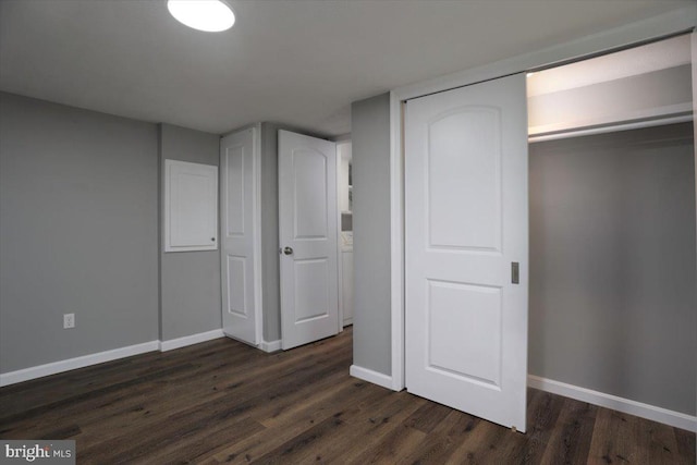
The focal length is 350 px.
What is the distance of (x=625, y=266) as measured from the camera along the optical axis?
2186 mm

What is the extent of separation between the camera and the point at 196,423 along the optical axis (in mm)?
2115

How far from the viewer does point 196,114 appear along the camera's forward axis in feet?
10.1

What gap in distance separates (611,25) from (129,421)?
3443 millimetres

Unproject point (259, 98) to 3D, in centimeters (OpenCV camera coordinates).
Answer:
(-69, -104, 270)

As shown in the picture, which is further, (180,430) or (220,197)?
(220,197)

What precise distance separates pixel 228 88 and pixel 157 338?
246 centimetres

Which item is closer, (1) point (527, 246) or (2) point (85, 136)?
(1) point (527, 246)

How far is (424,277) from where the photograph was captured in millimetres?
2400

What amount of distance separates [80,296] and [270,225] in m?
1.69

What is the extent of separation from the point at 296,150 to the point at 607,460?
317 cm

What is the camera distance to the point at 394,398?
2.41 metres

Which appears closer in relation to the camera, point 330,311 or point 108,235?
point 108,235

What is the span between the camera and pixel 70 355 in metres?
2.89

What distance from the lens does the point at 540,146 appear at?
2.46 m

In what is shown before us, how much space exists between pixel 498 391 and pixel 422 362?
20.3 inches

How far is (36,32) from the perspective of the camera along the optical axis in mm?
1776

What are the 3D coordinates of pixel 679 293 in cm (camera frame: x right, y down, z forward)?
(193, 36, 202)

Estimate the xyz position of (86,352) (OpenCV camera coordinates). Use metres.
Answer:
(-2.25, 1.03, 2.97)

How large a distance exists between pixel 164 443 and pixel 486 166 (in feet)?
8.01

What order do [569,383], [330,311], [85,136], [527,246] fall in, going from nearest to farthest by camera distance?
[527,246]
[569,383]
[85,136]
[330,311]

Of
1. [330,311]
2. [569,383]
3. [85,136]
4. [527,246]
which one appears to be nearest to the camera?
[527,246]

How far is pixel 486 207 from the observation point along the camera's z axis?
2.12 metres
